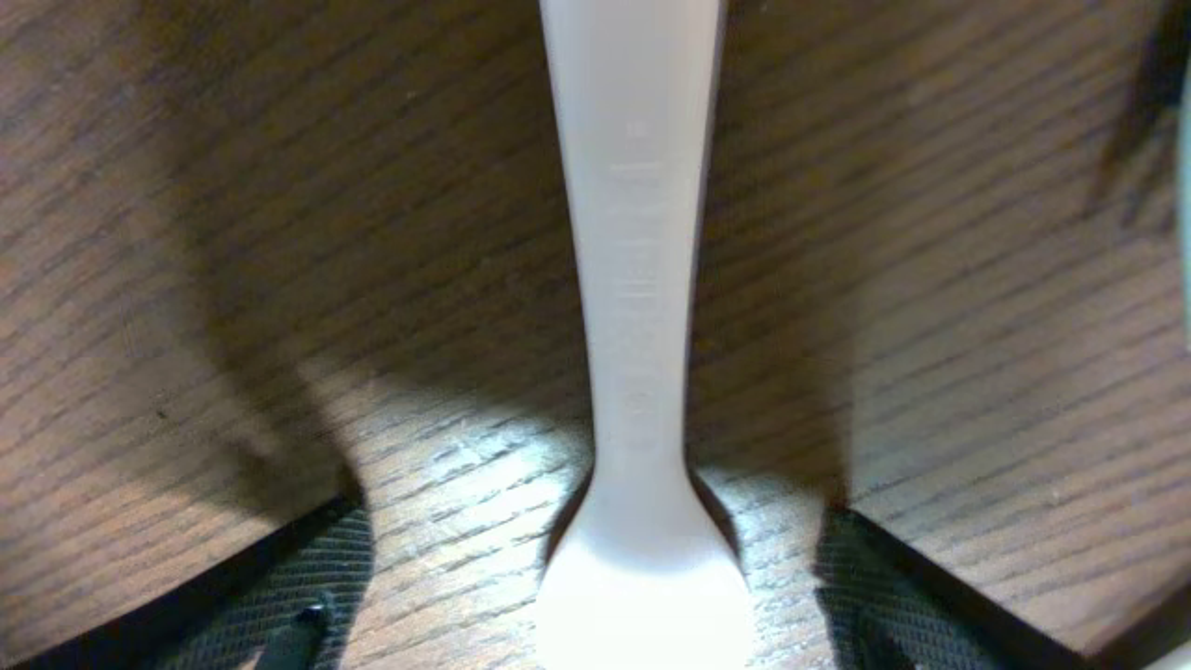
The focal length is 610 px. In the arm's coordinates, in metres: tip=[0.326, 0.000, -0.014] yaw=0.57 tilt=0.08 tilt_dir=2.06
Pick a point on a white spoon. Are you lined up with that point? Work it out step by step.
White spoon: pixel (642, 598)
Where the gripper would land: (588, 554)
Offset right in the picture ≈ 0.008 m
Offset up in the picture ≈ -0.005 m
Picture right, in the arm's axes = (cos(yaw), sin(yaw)) = (cos(0.57), sin(0.57)) = (0.842, 0.540)
Picture up, in the arm's axes = (-sin(yaw), cos(yaw)) = (-0.540, 0.842)
Move = offset right * picture right + offset up * picture up = 0.008 * (0.842, 0.540) + (-0.005) * (-0.540, 0.842) = (0.009, 0.000) m
New position = tip + move = (0.326, 0.000) + (0.009, 0.000) = (0.335, 0.000) m
Length of the move = sqrt(0.009^2 + 0.000^2) = 0.009 m
Lined up (within 0.02 m)? 0.009 < 0.02, so yes
